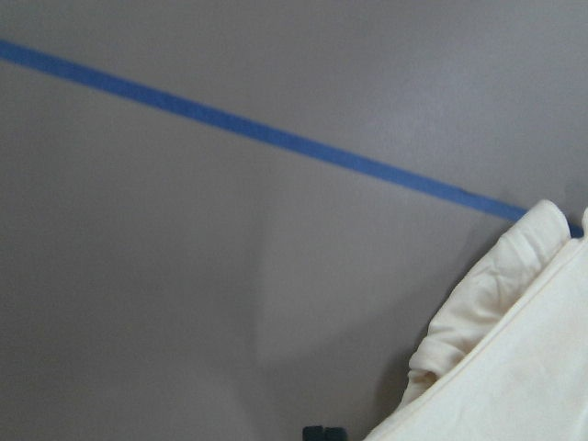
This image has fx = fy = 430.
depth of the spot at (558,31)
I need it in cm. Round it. 28 cm
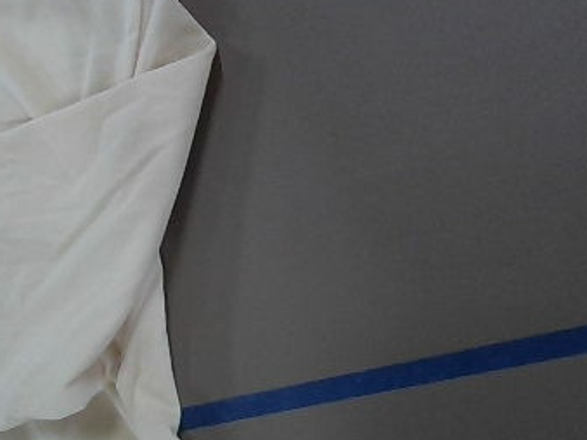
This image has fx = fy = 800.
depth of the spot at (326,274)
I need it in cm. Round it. 33 cm
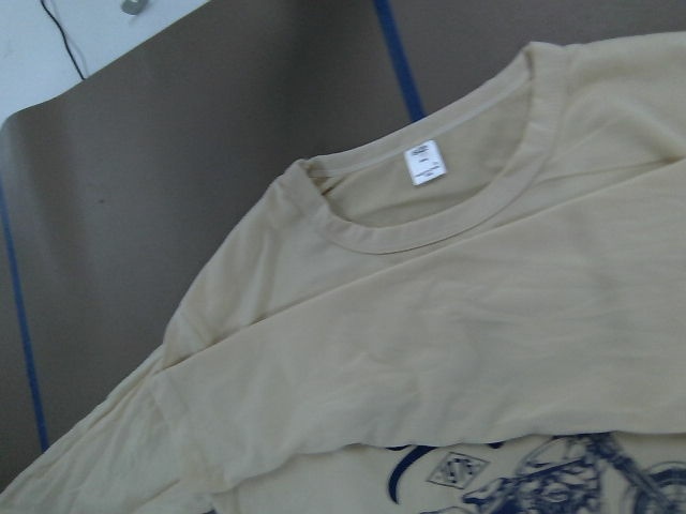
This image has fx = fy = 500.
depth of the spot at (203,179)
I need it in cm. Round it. 39 cm
